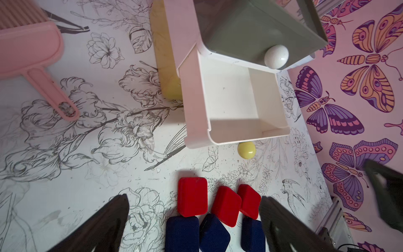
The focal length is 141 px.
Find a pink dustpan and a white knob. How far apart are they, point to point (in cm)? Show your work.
Pink dustpan: at (27, 44), depth ≈ 19.2 cm
White knob: at (276, 57), depth ≈ 18.7 cm
Difference across the image ≈ 33.6 cm
Depth difference = 19.2 − 18.7 = 0.5 cm
Total distance = √(difference across the image² + depth difference²) = √(33.6² + 0.5²) = 33.6 cm
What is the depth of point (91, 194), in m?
0.195
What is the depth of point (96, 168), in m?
0.204
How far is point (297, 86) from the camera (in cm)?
67.0
